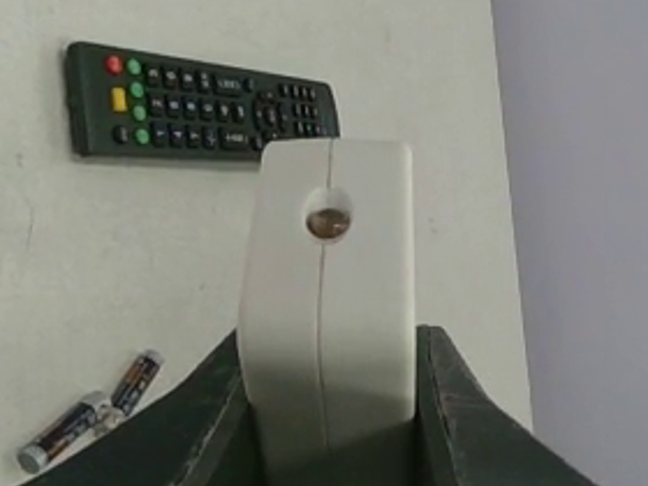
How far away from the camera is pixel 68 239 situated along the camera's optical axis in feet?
1.21

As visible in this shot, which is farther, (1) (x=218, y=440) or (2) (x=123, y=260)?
(2) (x=123, y=260)

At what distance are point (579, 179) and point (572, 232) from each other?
0.164 ft

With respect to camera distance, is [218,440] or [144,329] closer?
[218,440]

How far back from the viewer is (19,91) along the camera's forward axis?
0.35 meters

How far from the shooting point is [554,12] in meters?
0.86

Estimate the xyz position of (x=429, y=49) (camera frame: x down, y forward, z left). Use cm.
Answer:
(-15.2, 71.0, -8.3)

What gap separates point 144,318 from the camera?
0.40 meters

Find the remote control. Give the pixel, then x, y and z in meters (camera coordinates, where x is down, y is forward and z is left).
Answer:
[329,251], at (0.001, 0.107, -0.001)

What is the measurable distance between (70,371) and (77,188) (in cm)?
7.4

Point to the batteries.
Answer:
(93,415)

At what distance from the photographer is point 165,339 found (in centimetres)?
41.0

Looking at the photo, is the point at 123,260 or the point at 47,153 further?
the point at 123,260

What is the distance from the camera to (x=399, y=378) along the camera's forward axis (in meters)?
0.10

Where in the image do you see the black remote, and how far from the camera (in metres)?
(200,107), 0.421 metres

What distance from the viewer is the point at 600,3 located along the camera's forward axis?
2.741 feet

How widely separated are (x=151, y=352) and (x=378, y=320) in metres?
0.30

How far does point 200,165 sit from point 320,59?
0.482 ft

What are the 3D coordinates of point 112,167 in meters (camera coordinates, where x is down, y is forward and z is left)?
(-0.032, 0.394, 0.090)

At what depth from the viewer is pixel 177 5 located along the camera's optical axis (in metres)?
0.45
